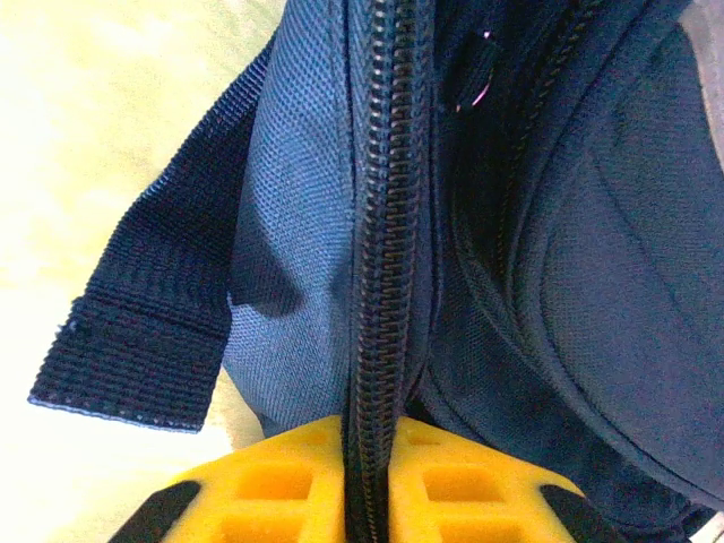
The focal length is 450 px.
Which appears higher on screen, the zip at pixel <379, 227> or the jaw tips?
the zip at pixel <379, 227>
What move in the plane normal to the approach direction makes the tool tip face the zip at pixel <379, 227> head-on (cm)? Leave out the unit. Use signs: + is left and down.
-0.2, -4.9
